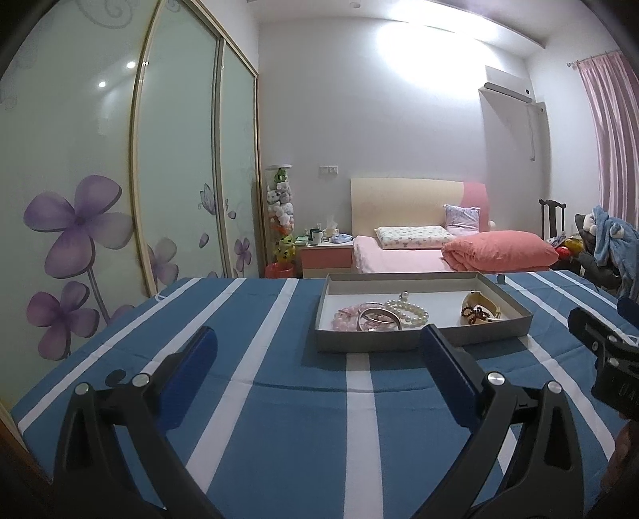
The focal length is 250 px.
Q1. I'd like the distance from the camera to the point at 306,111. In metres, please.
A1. 2.1 m

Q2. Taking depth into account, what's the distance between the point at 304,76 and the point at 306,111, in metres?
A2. 0.4 m

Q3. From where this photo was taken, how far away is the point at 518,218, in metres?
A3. 2.2 m

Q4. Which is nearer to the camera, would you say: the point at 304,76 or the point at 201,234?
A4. the point at 201,234

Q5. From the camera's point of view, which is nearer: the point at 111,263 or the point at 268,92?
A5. the point at 111,263

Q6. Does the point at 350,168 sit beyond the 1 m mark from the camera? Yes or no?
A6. yes

